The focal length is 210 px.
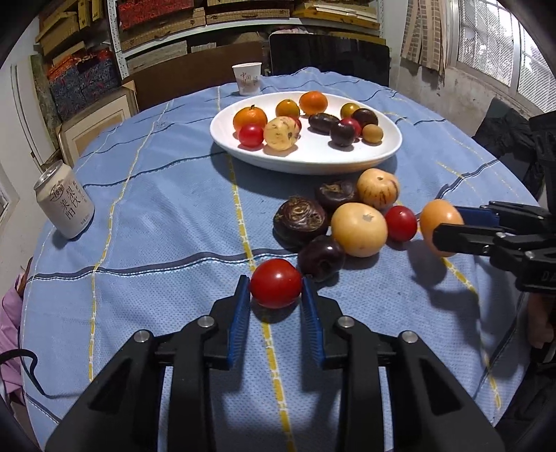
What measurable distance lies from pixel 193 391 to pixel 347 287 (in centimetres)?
12.2

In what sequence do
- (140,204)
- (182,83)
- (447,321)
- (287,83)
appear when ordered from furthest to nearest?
(182,83), (287,83), (140,204), (447,321)

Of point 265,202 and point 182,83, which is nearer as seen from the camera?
point 265,202

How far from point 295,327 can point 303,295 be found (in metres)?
0.029

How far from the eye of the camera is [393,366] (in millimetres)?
60

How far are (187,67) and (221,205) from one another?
1.288 meters

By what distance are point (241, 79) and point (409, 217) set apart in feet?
1.589

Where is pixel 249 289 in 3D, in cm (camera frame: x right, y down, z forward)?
(-1.5, 3.6, 12.2)

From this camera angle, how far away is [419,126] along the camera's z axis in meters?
0.316

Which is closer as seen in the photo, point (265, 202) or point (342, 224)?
point (342, 224)

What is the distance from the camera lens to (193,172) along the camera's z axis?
0.240m

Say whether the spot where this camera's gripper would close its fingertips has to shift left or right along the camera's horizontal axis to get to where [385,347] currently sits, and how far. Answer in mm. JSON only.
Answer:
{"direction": "right", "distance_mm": 43}

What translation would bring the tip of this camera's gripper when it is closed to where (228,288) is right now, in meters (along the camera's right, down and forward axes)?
(-0.032, 0.006, 0.013)

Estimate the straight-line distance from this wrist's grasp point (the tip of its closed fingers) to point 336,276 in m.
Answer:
0.048

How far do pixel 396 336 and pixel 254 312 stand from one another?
0.097 metres

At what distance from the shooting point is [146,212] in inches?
7.87

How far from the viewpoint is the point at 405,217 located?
147 mm

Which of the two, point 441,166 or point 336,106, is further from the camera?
point 336,106

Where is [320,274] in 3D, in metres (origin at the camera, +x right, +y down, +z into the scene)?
(0.030, 0.029, 0.135)

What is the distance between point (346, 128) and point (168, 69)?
1.291m

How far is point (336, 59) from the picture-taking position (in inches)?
43.72

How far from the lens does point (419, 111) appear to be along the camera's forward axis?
0.363 metres

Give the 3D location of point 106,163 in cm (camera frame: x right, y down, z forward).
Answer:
(-31.2, -12.2, 29.2)

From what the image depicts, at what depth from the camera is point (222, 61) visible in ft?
3.209

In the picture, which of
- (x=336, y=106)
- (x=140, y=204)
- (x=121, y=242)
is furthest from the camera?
(x=336, y=106)

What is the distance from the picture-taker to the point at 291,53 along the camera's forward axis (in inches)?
85.69

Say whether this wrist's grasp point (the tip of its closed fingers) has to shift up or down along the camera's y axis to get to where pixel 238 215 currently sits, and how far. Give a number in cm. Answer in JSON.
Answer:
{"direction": "up", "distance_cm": 4.7}
